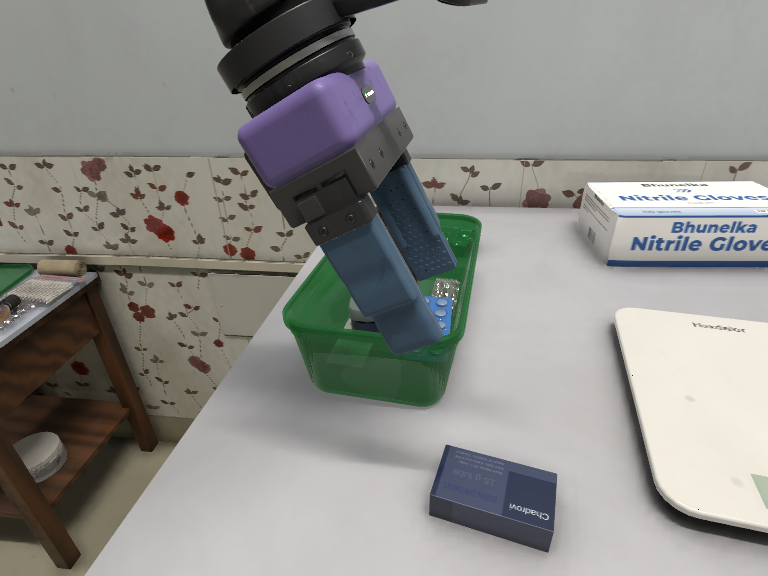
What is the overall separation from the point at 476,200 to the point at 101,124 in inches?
24.45

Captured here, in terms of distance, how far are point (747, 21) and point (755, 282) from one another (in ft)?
1.10

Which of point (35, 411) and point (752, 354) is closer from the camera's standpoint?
point (752, 354)

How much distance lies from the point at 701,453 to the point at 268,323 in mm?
370

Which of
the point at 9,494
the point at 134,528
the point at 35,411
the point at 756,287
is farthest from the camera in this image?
the point at 35,411

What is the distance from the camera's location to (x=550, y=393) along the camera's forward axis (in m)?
0.37

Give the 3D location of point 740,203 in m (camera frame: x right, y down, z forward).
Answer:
(0.410, -0.097, 0.535)

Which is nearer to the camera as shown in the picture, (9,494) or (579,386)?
(579,386)

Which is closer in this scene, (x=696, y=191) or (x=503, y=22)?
(x=696, y=191)

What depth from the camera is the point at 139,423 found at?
3.503 feet

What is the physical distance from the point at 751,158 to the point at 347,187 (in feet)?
2.35

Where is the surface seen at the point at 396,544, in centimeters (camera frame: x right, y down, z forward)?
(0.7, 14.9, 27.0)

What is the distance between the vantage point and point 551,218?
683 mm

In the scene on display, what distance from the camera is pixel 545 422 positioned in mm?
347

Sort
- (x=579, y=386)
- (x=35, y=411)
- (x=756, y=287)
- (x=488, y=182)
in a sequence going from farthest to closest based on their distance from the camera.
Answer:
(x=35, y=411) > (x=488, y=182) > (x=756, y=287) > (x=579, y=386)

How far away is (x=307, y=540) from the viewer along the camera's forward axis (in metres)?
0.27

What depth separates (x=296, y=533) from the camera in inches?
10.94

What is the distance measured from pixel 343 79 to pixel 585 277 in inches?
16.43

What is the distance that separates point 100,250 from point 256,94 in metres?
0.82

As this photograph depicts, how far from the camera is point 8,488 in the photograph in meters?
0.76

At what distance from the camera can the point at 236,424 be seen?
1.161 feet

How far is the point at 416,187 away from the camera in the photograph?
0.28 m

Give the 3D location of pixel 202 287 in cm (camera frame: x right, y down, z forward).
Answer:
(-34.8, -0.1, 89.1)
